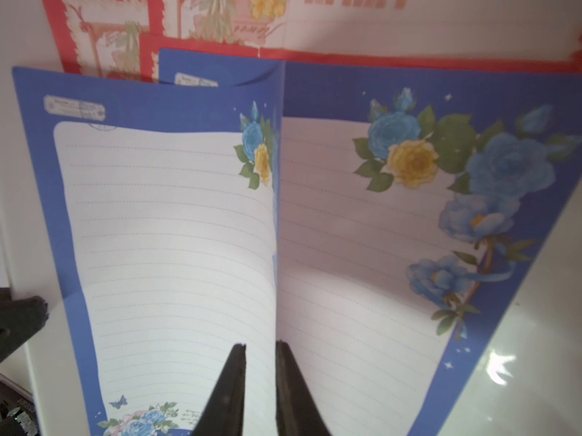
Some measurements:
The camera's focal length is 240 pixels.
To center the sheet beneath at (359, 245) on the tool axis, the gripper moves 45 millimetres right and 25 millimetres up.
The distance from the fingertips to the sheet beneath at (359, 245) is 63 millimetres.
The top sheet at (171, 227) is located 86 millimetres from the end effector's fingertips.
